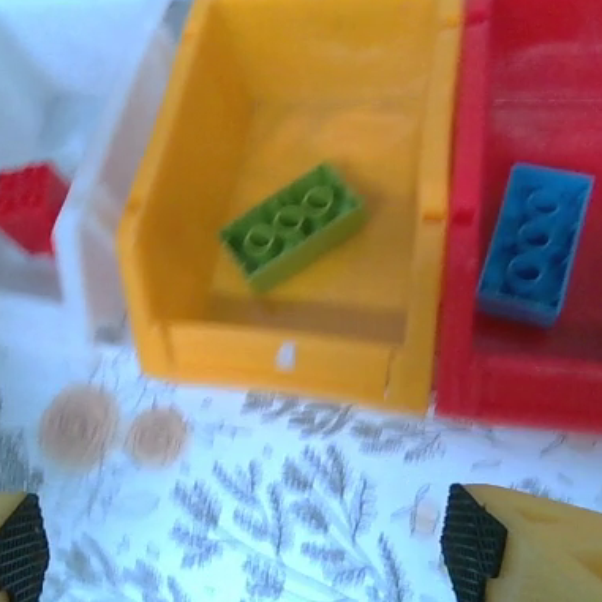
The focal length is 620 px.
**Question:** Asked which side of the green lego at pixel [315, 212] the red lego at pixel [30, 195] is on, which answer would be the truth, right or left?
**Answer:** Left

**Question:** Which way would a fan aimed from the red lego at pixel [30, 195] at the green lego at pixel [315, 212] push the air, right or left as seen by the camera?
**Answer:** Right

